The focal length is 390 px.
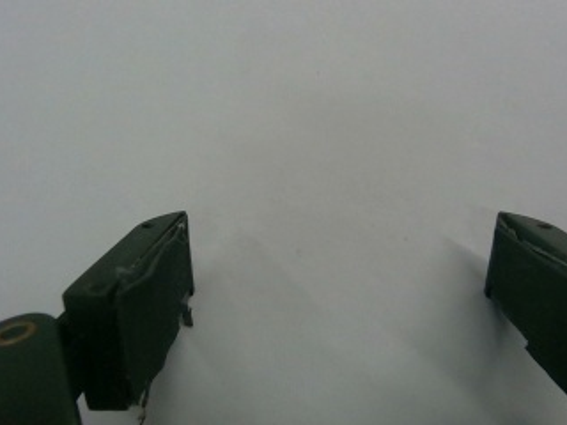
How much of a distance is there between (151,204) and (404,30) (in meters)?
0.12

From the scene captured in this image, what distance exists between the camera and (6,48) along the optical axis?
15.8cm

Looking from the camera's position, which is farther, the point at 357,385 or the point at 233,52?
the point at 233,52

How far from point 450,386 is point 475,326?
1.7 cm

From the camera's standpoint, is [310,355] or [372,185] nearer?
[310,355]

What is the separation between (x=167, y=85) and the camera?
0.469 ft

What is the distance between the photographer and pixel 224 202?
0.12 m

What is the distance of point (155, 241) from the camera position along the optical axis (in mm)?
76

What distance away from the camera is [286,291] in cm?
10.3

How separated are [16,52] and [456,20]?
0.18 metres

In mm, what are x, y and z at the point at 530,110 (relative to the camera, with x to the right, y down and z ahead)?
(88, -36, 130)

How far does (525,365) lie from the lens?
92 millimetres

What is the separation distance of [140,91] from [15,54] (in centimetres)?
5.7

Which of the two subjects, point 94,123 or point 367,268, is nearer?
point 367,268

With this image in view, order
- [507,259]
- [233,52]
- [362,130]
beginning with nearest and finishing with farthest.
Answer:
[507,259] → [362,130] → [233,52]

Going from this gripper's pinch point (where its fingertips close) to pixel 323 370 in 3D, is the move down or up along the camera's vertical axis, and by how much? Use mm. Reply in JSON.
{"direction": "down", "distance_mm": 32}

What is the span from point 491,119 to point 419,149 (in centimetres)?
3.1

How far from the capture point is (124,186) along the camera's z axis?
0.12 m

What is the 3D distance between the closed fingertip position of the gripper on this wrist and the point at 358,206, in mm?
11

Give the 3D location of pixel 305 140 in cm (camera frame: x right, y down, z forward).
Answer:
(0.7, -2.4, 12.7)

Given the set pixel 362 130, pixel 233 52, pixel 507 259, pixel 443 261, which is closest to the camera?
pixel 507 259

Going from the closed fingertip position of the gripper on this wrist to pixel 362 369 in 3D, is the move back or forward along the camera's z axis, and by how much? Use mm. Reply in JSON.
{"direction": "back", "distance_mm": 19}

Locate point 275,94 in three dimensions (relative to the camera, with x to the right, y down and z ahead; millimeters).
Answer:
(-3, -42, 138)

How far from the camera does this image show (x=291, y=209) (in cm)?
11.5

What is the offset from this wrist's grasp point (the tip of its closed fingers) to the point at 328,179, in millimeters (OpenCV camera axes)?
(-2, -17, 8)

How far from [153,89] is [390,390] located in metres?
0.12

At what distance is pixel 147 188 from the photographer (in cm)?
12.2
